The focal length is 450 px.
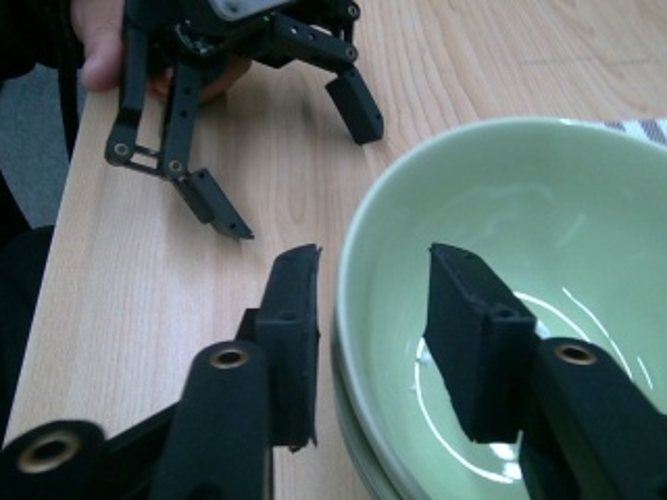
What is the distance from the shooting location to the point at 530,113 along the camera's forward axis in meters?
0.29

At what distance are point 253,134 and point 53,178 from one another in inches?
40.31

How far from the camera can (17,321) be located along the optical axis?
0.29 metres

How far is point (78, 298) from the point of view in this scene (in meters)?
0.22

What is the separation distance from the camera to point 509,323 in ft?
0.24

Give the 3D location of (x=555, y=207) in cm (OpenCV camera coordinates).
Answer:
(8.3, -1.6, 16.8)

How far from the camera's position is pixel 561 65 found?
313 millimetres

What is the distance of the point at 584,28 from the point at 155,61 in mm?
310

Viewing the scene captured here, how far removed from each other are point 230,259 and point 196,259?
0.02 meters

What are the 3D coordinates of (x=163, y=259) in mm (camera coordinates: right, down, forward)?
(-86, 5, 228)

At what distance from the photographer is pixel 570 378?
63 mm

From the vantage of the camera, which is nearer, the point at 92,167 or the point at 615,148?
the point at 615,148

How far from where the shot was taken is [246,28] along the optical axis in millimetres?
200

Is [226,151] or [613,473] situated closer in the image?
[613,473]

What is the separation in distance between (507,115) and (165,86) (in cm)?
20.6

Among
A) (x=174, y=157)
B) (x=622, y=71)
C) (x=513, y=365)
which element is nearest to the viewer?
(x=513, y=365)

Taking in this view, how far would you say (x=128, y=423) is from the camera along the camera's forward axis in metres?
0.19

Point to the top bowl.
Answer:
[572,240]
